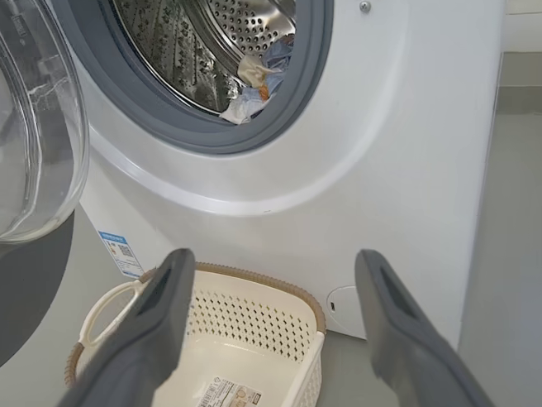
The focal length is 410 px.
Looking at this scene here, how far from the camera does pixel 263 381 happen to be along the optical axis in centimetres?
55.5

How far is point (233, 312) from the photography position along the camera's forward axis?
58.6 cm

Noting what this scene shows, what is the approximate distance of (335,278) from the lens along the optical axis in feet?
1.642

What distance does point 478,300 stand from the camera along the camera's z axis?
594 millimetres

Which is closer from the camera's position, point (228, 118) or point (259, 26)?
point (228, 118)

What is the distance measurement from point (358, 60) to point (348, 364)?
400 millimetres

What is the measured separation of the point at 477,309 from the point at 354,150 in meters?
0.351

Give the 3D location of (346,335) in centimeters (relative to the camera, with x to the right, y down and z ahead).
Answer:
(10.7, 18.8, 58.7)

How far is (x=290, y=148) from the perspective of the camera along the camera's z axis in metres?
0.432

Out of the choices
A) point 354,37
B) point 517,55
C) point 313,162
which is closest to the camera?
point 354,37

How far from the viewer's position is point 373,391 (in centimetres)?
51.9

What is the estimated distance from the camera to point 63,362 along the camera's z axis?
0.643m

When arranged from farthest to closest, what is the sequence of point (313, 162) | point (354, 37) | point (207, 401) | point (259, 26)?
1. point (259, 26)
2. point (207, 401)
3. point (313, 162)
4. point (354, 37)

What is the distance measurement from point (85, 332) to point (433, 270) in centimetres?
41.1

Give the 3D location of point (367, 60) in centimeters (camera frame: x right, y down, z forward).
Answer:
(8.0, -11.9, 33.8)

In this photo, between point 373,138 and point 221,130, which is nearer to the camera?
point 373,138

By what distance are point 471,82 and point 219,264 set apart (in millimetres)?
406

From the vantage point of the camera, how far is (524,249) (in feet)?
2.163

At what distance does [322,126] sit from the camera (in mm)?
396

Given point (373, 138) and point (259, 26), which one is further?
point (259, 26)

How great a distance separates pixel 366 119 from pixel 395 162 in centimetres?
4.7

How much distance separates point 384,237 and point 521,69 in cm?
83.4

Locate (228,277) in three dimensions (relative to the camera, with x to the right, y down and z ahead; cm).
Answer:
(-5.8, 10.1, 55.2)
